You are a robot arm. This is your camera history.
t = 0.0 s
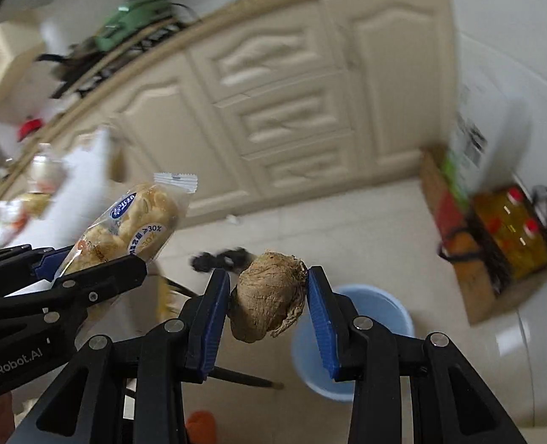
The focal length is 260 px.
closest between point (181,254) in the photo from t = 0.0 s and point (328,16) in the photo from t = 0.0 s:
point (328,16) in the photo from t = 0.0 s
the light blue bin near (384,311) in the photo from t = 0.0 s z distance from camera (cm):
54.5
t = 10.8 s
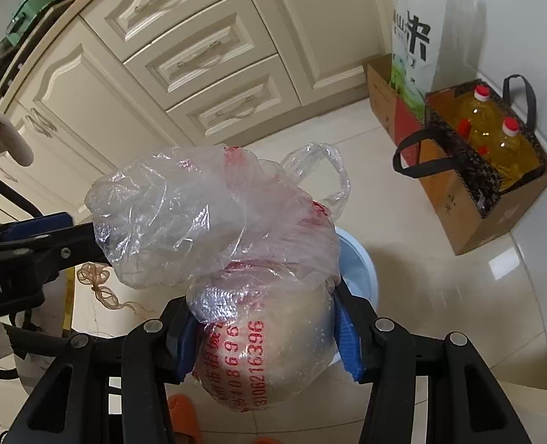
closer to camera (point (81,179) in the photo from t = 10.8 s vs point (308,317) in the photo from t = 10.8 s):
point (308,317) in the photo from t = 10.8 s
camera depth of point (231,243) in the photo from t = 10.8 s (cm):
9.5
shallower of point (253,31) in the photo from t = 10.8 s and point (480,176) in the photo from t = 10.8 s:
point (480,176) in the photo from t = 10.8 s
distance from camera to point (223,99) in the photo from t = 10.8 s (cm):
76.4
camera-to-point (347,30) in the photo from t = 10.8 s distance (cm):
60.2
